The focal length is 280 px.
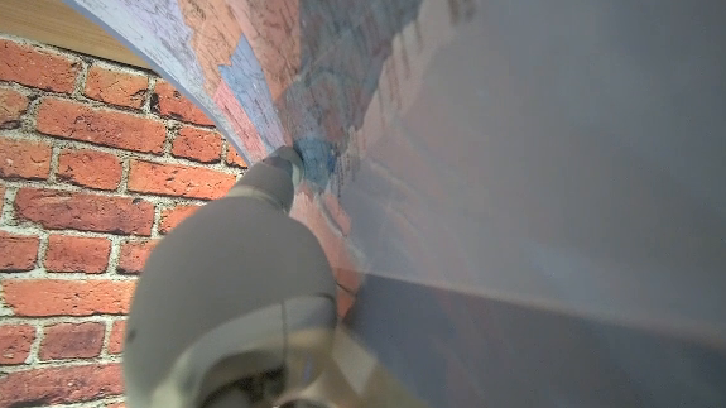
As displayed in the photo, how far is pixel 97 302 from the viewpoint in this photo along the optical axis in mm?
449

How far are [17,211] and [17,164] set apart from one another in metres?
0.068

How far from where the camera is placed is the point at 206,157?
1.758ft

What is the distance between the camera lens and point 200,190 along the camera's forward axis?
0.530 meters

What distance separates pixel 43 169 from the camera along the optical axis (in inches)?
16.41

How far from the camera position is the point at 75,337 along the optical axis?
1.425 ft

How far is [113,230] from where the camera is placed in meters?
0.460

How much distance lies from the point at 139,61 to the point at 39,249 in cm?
33.1

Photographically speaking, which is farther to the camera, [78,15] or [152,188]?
[152,188]

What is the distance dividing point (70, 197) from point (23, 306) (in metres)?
0.171

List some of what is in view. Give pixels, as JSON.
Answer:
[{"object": "curved sheet", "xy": [549, 140]}]

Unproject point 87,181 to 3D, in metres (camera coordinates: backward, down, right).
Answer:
(-0.444, -0.036, -0.473)

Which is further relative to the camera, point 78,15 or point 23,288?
point 23,288

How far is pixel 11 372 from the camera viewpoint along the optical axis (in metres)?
0.397

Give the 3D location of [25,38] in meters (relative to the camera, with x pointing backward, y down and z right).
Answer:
(-0.408, -0.242, -0.537)

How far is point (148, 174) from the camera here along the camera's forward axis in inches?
19.19

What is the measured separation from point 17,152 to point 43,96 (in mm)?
91
